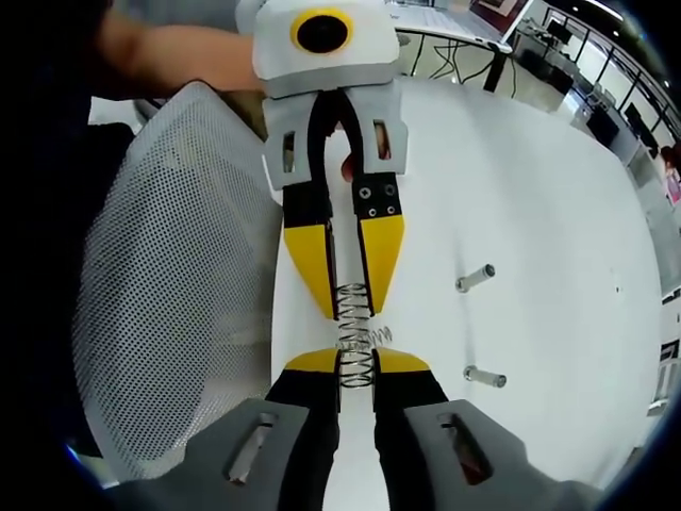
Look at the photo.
Operator: Let me know the depth of the short silvery pins at (476, 279). (Unit: millimeters)
Robot: 174 millimetres
Operator: Let me know the depth of the spot at (162, 251). (Unit: millimeters)
Robot: 144 millimetres
Operator: Let me know the depth of the spot at (482, 240). (Unit: millimeters)
Robot: 229 millimetres
Operator: Let me know the depth of the spot at (498, 277). (Unit: millimeters)
Robot: 212 millimetres
